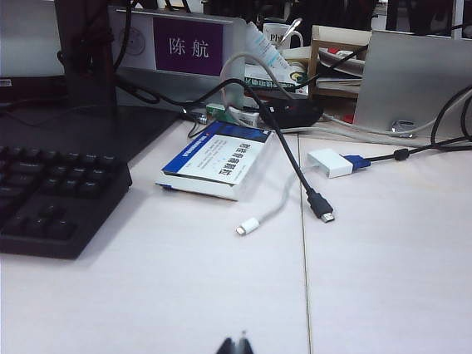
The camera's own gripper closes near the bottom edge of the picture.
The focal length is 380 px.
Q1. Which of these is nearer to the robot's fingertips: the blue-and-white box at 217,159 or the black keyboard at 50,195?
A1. the black keyboard

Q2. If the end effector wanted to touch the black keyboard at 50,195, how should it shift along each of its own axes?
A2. left: 8.1 inches, then down: 3.6 inches, then forward: 9.9 inches

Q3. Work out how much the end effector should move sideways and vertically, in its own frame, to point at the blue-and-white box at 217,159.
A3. left: 2.5 inches, then down: 4.1 inches

